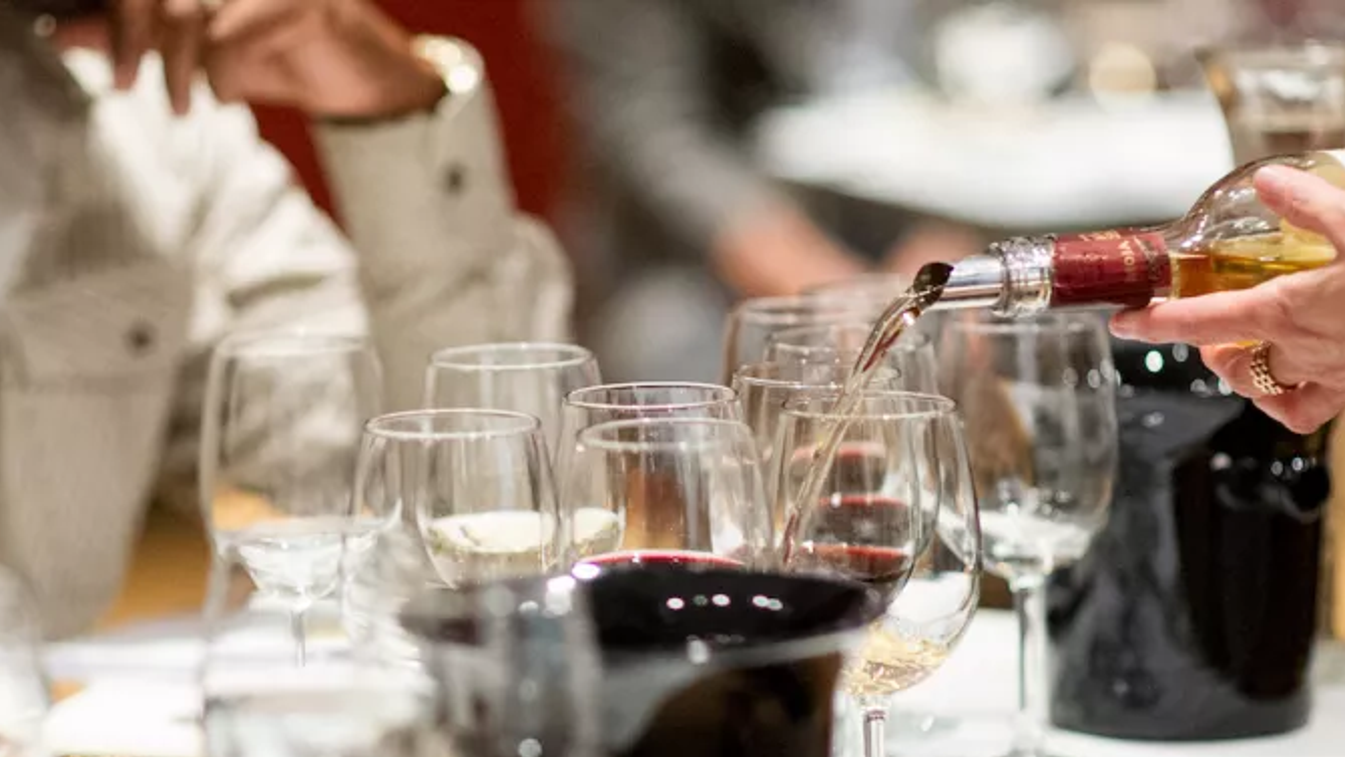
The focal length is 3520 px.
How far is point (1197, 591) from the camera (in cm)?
163.4
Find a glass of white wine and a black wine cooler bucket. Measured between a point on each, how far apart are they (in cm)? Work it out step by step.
Glass of white wine: pixel (898, 555), depth ≈ 134.9 cm
Black wine cooler bucket: pixel (1193, 567), depth ≈ 163.2 cm
Gap across the image ≈ 14.5 cm
Depth gap = 163.2 − 134.9 = 28.3 cm
Distance = √(gap across the image² + depth gap²) = √(14.5² + 28.3²) = 31.8 cm
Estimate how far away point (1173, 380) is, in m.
1.63
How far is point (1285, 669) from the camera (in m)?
1.64
